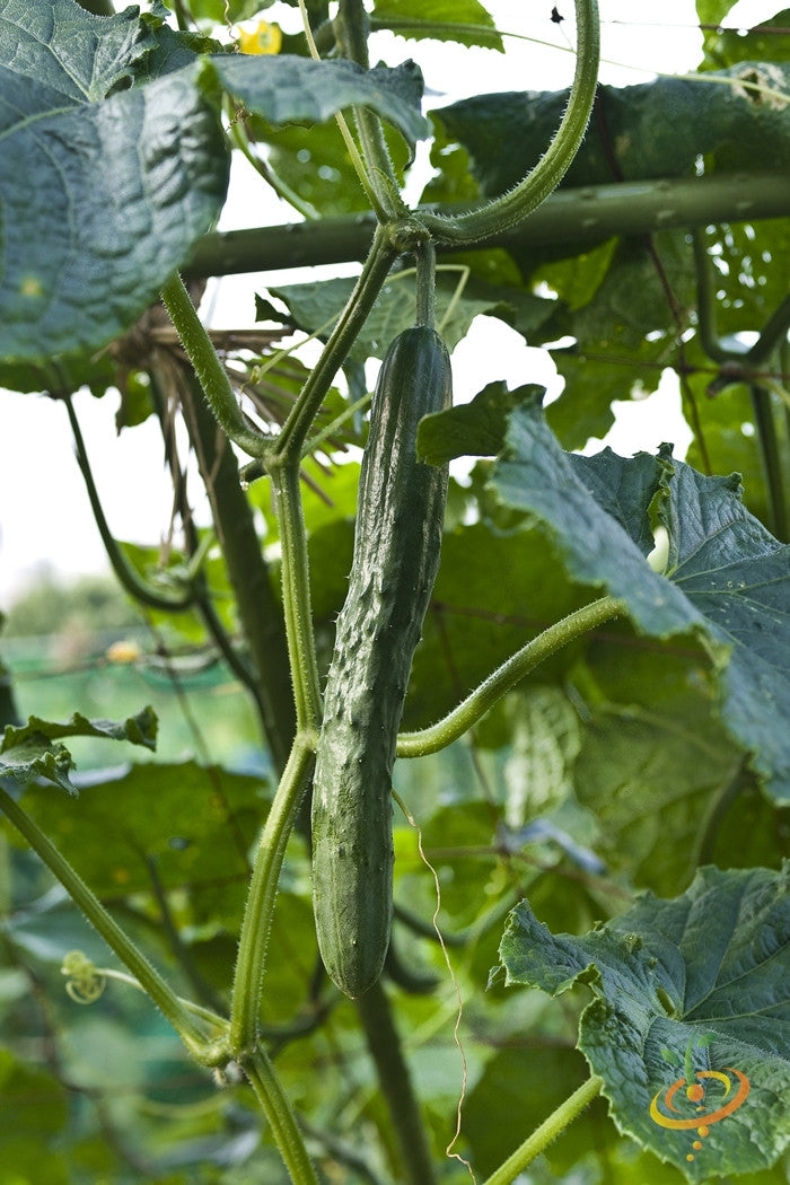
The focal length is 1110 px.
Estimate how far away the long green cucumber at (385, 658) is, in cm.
54.2
